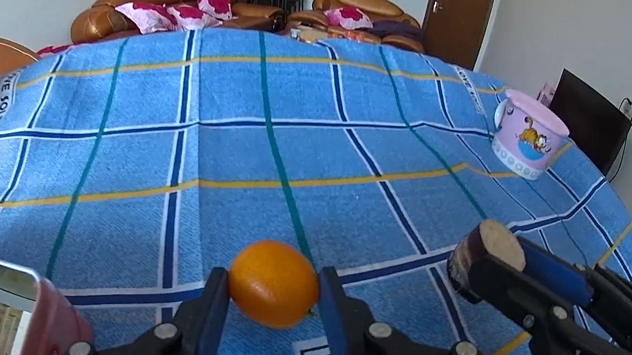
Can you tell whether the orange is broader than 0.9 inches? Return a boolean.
True
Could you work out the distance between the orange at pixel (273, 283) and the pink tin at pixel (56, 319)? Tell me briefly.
Roughly 3.6 inches.
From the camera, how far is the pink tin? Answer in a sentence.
The pink tin sits about 3.4 inches away.
